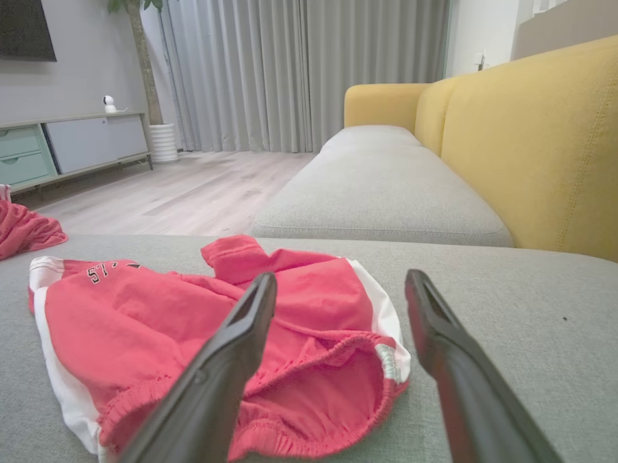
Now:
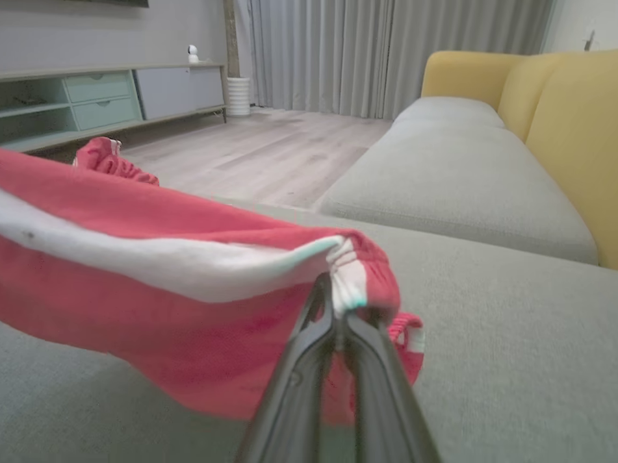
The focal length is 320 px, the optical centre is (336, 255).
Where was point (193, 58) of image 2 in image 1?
[110, 109]
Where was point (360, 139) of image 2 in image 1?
[293, 171]
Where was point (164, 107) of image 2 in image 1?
[80, 159]
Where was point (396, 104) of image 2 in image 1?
[323, 137]
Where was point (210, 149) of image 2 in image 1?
[136, 197]
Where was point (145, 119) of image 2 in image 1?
[60, 174]
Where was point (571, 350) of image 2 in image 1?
[488, 320]
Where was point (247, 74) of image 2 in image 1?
[170, 120]
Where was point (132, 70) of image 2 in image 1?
[41, 124]
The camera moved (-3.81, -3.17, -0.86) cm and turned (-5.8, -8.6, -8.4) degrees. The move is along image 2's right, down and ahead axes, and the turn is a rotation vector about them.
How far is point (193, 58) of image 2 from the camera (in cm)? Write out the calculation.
In image 1: (110, 109)
Lens distortion: small
Without the rotation = (110, 109) rotated by (5.8, 8.6, 8.4) degrees = (190, 55)
Parallax in x = 190 - 193 = -3 px, too small to triangulate
Depth by eye ~ 268.4 cm
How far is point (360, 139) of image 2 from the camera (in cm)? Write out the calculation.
In image 1: (293, 171)
Lens distortion: small
Without the rotation = (293, 171) rotated by (5.8, 8.6, 8.4) degrees = (356, 134)
Parallax in y = 134 - 139 = -5 px, too small to triangulate
Depth by eye ~ 268.6 cm
